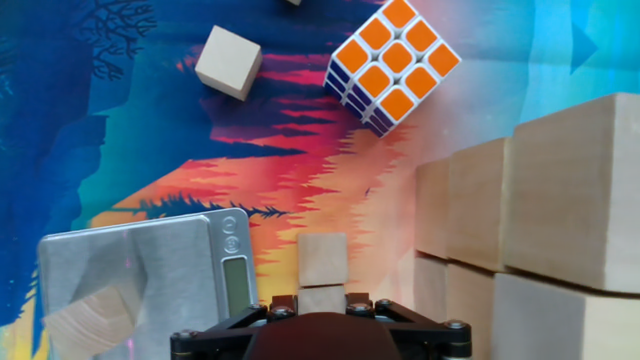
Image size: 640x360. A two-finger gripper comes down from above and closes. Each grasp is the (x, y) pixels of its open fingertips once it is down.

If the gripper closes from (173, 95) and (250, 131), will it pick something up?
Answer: No

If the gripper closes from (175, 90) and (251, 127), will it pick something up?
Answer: No

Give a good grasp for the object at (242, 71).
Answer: [[193, 52], [269, 86]]

